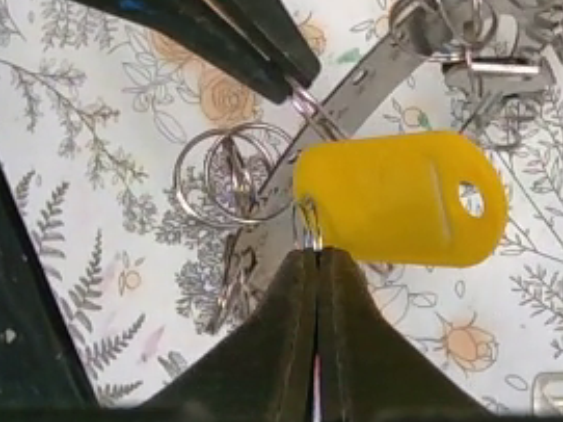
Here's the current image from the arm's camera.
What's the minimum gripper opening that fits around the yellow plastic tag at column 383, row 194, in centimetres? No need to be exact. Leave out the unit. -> 2
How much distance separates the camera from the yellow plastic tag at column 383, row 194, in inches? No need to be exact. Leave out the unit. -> 5
